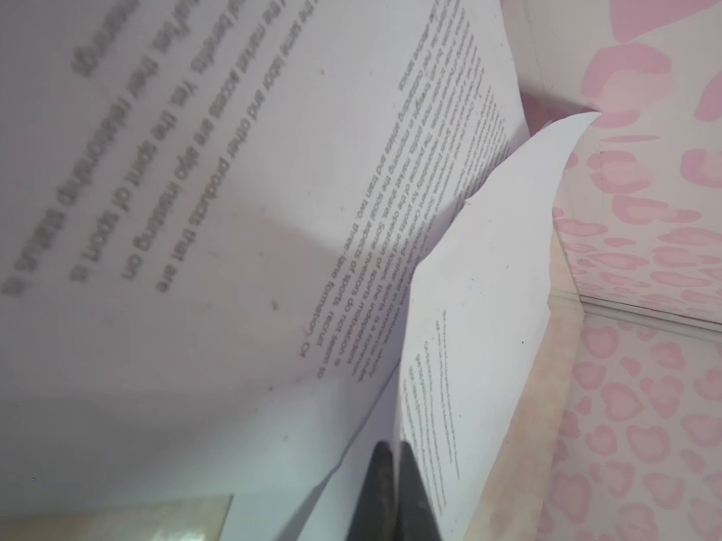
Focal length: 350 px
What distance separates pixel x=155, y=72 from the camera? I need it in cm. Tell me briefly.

Maybe 6.4 centimeters.

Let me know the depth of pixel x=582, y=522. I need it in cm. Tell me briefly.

It's 67.3 centimeters away.

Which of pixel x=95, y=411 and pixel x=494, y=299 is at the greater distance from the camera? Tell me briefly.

Pixel x=494, y=299 is farther.

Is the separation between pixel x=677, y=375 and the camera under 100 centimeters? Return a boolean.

True

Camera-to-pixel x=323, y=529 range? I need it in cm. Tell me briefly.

The depth is 12.5 centimeters.

